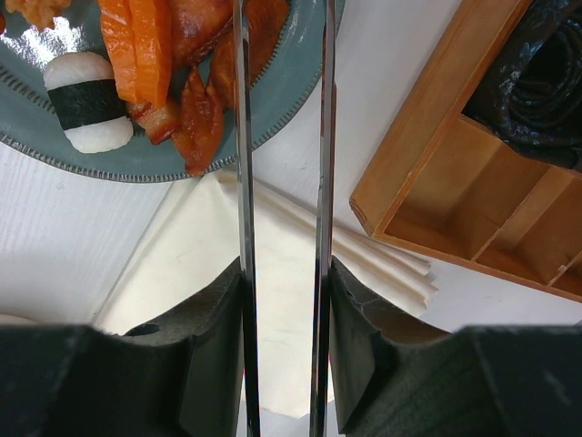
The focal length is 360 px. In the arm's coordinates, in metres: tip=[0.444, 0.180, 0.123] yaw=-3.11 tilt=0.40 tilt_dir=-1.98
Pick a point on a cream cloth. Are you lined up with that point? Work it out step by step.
Cream cloth: pixel (188, 245)
Going straight down, the gripper lands at: (258, 164)
Gap right in the image: about -0.053 m
Gap up in the image: about -0.049 m
Image right, in the arm's axes = (cos(yaw), sin(yaw)) = (cos(-3.11), sin(-3.11)) = (-1.000, -0.032)
Image up, in the arm's axes = (-sin(yaw), cos(yaw)) = (0.032, -1.000)
Move = gap right * image right + gap up * image up = -0.053 * (-1.000, -0.032) + (-0.049) * (0.032, -1.000) = (0.051, 0.051) m
New position = tip + move = (0.444, 0.180) + (0.051, 0.051) = (0.495, 0.231) m
Distance to move = sqrt(0.051^2 + 0.051^2) = 0.072 m
Lined up (within 0.02 m)? 0.072 >= 0.02, so no
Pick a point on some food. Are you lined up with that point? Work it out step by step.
Food: pixel (79, 84)
Going straight down, the gripper lands at: (258, 164)
Gap right in the image: about -0.086 m
Gap up in the image: about 0.062 m
Image right, in the arm's axes = (cos(yaw), sin(yaw)) = (cos(-3.11), sin(-3.11)) = (-1.000, -0.032)
Image up, in the arm's axes = (-sin(yaw), cos(yaw)) = (0.032, -1.000)
Move = gap right * image right + gap up * image up = -0.086 * (-1.000, -0.032) + 0.062 * (0.032, -1.000) = (0.088, -0.059) m
New position = tip + move = (0.444, 0.180) + (0.088, -0.059) = (0.532, 0.121) m
Distance to move = sqrt(0.088^2 + (-0.059)^2) = 0.106 m
Lined up (within 0.02 m)? 0.106 >= 0.02, so no
